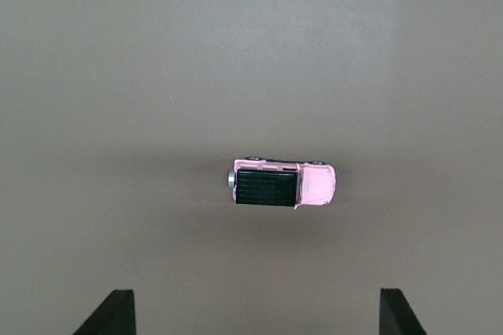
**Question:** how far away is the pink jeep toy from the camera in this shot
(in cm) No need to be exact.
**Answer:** 49 cm

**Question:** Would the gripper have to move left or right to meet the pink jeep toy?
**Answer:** left

